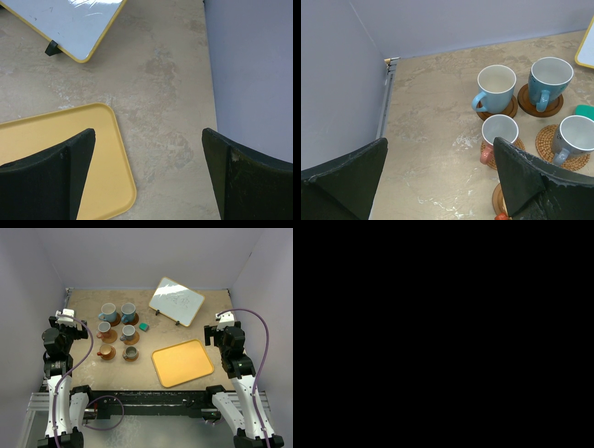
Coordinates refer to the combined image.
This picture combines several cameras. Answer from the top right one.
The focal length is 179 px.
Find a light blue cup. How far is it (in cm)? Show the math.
Location: (497, 82)
Edges: (489, 112), (500, 65)
Size in the image = √((500 - 489)² + (112 - 65)²) = 48 px
Real size ≈ 11.5 cm
Depth = focal length × real size / size in the image = 179 × 11.5 / 48 = 42.9 cm
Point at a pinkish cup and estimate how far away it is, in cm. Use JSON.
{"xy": [499, 129], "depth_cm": 39.0}
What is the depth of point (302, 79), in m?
0.328
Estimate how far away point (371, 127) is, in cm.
52.5
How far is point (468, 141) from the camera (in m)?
0.438
